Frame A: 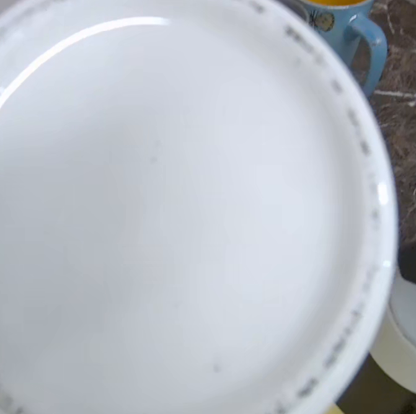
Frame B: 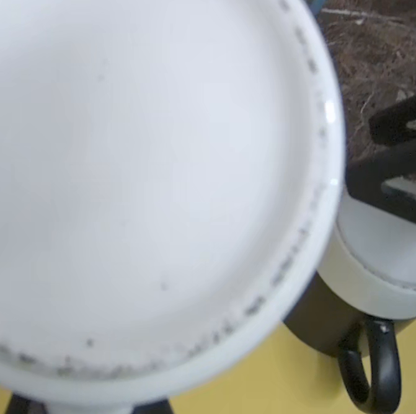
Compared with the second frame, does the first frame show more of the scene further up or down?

up

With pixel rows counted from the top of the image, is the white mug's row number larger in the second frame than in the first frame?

no

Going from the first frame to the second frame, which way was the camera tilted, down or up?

down

